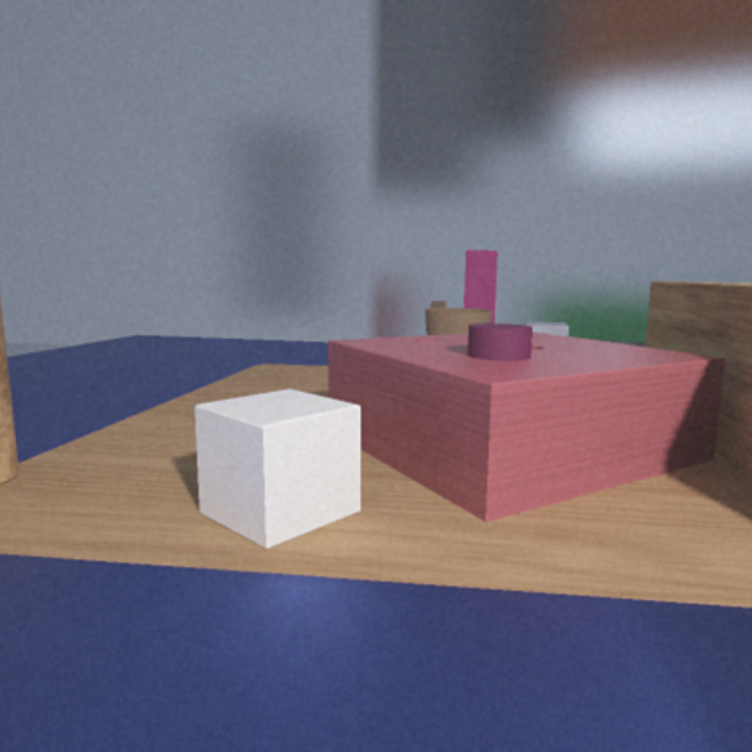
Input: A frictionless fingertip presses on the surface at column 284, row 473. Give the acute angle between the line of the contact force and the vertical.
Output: 90 degrees
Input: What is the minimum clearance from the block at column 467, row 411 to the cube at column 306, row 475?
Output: 31 millimetres
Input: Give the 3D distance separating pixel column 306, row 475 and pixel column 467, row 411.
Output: 55 millimetres
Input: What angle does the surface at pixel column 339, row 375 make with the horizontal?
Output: 90 degrees
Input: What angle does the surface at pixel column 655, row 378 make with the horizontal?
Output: 90 degrees
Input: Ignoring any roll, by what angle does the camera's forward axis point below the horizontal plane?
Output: 10 degrees
